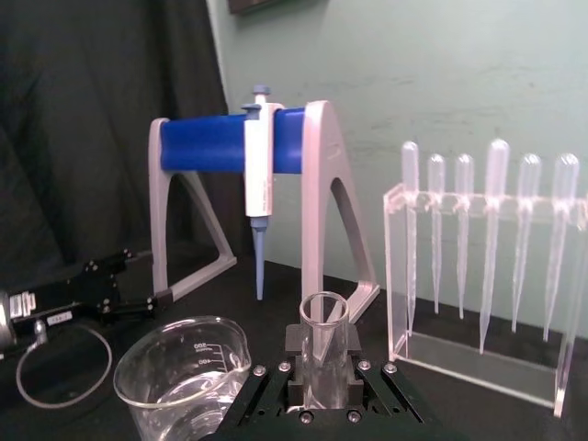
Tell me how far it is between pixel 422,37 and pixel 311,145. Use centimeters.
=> I'd say 44.4 cm.
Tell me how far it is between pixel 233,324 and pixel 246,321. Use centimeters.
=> I'd say 22.7 cm.
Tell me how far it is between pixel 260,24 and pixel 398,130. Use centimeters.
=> I'd say 41.7 cm.
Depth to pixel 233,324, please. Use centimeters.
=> I'd estimate 29.7 cm.
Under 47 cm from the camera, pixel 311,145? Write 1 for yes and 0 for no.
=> 1
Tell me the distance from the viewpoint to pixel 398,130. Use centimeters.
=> Somewhere near 74.3 cm.
